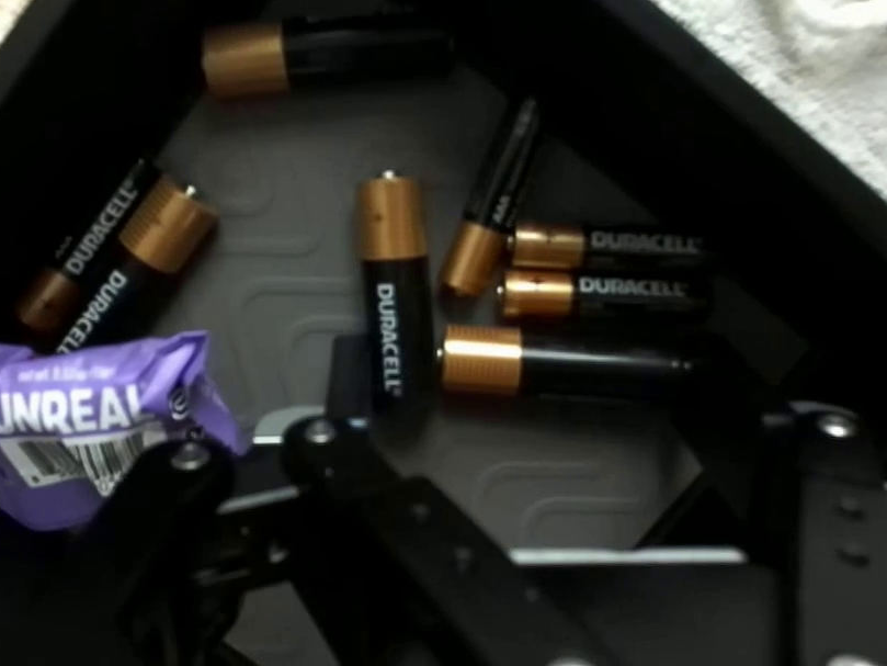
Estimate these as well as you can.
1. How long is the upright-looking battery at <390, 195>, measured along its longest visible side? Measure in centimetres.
I'd guess 4.9 centimetres.
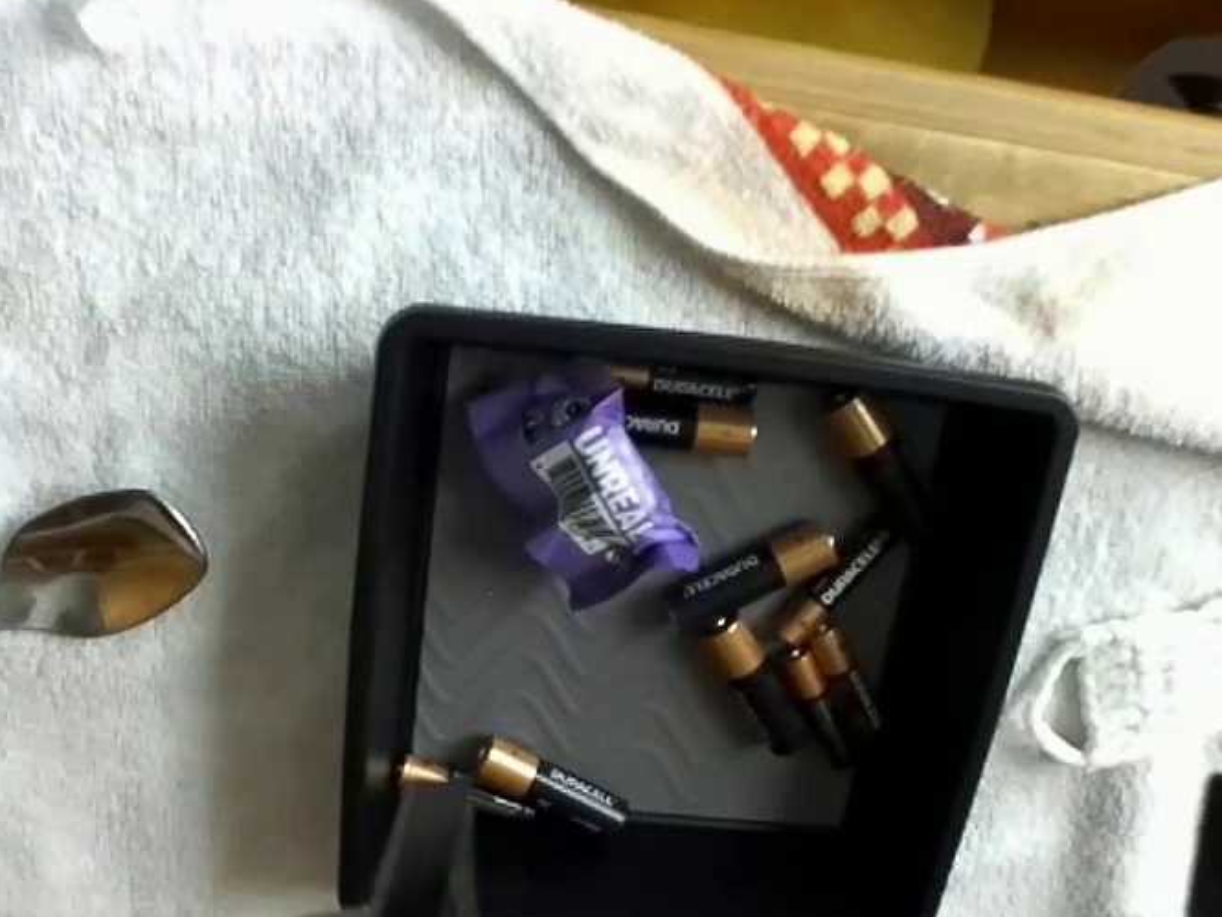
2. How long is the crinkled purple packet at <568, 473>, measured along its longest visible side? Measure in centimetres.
I'd guess 5.9 centimetres.
